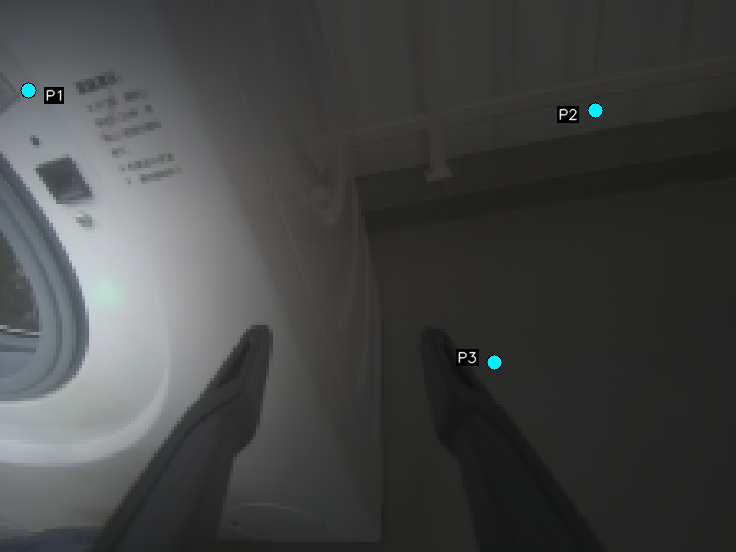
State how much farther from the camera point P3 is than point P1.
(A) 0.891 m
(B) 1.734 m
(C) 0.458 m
(C)
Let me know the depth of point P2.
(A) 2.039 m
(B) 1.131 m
(B)
